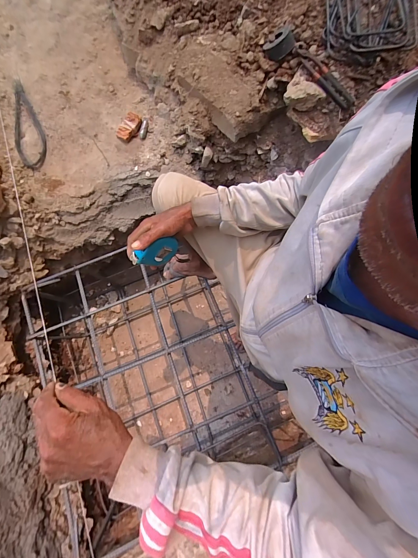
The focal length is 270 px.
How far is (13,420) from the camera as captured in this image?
38.31 inches

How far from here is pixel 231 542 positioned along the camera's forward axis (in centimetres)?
31.9

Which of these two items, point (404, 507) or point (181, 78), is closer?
point (404, 507)

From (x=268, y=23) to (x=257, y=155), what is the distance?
39.5 cm

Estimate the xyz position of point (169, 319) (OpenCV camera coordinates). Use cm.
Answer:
(-21.7, 20.5, 150.0)

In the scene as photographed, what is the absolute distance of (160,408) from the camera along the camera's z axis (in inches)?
55.48

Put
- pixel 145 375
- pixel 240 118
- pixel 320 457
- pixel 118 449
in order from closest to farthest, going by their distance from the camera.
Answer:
pixel 320 457, pixel 118 449, pixel 240 118, pixel 145 375

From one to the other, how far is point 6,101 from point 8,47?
12.20 inches

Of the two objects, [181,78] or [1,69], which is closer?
[181,78]

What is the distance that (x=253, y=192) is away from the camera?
0.493m

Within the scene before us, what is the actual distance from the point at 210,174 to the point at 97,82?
1.979 ft

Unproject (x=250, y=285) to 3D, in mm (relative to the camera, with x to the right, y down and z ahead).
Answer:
(86, 8, 562)

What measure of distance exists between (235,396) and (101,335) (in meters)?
0.759

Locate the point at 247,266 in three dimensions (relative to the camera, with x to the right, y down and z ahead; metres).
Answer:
(0.086, -0.035, 0.605)

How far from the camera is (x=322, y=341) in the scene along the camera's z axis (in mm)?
244

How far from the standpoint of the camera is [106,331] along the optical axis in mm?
1472

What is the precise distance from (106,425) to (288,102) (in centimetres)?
88.3

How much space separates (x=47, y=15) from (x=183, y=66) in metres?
0.841

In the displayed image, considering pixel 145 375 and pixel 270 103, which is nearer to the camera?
pixel 270 103

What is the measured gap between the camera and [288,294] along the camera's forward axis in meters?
0.321

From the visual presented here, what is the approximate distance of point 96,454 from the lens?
33.5 centimetres

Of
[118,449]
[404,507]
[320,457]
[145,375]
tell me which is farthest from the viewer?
[145,375]

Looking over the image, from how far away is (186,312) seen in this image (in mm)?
1514
